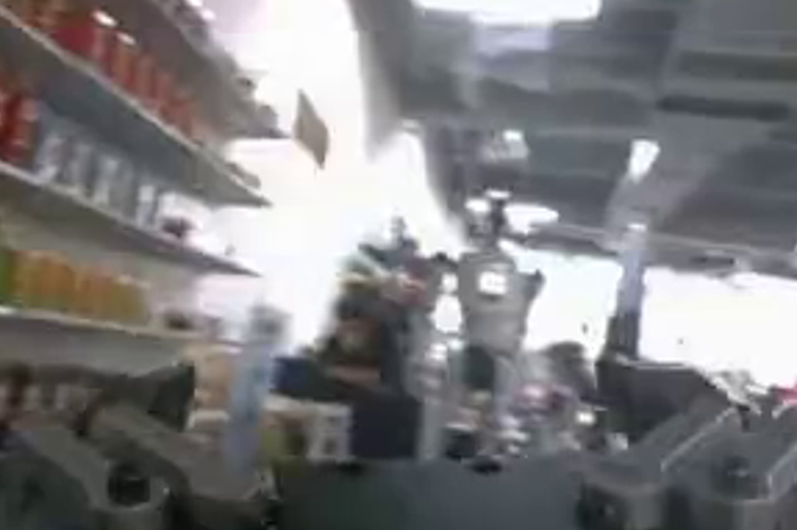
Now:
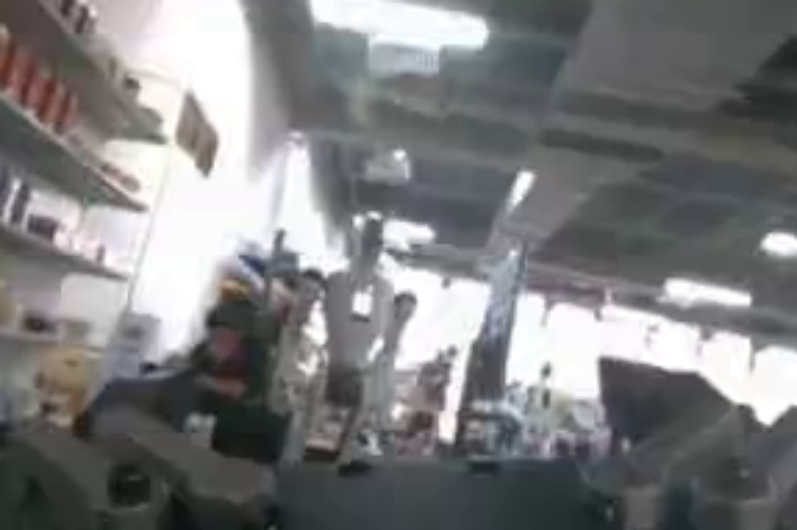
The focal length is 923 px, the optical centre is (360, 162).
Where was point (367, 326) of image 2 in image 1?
[498, 308]
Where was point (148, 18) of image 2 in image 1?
[257, 17]
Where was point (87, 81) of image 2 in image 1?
[206, 83]
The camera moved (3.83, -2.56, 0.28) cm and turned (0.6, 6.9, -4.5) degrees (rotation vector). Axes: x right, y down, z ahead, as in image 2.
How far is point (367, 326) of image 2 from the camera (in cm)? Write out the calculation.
Same point in image 1: (498, 308)
Lens distortion: small
Corrected for the turn = (498, 308) rotated by (-0.6, -6.9, 4.5) degrees = (374, 322)
Parallax in x = 374 − 367 = 7 px, too small to triangulate
Depth ≈ 357.8 cm
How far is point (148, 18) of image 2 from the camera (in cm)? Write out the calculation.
Same point in image 1: (257, 17)
Lens distortion: small
Corrected for the turn = (257, 17) rotated by (-0.6, -6.9, 4.5) degrees = (154, 12)
Parallax in x = 154 − 148 = 6 px, too small to triangulate
Depth ≈ 451.6 cm
